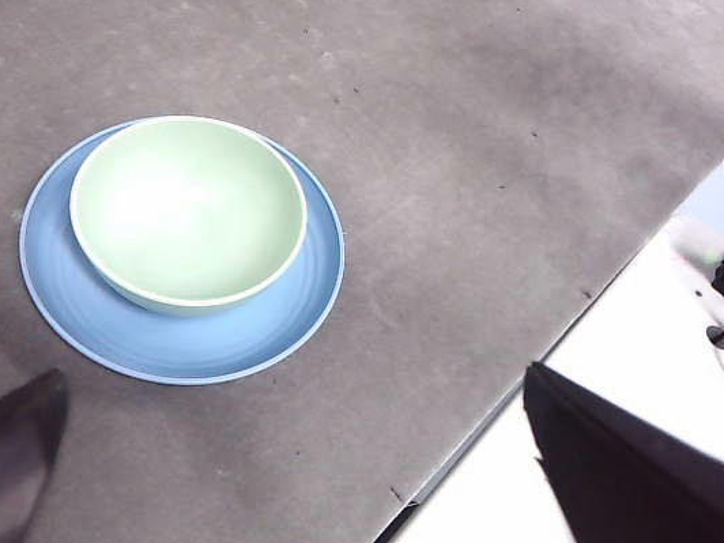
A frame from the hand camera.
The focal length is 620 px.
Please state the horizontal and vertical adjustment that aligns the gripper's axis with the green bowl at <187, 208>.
7.8 cm left, 6.1 cm down
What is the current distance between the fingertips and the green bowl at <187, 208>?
31.5 cm
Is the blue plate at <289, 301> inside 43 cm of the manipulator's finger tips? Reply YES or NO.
YES
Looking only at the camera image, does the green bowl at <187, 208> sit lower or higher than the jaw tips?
higher
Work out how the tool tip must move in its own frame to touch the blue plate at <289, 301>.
0.7 cm left, 10.7 cm down, 24.9 cm forward
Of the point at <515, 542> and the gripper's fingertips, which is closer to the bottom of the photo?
the point at <515, 542>
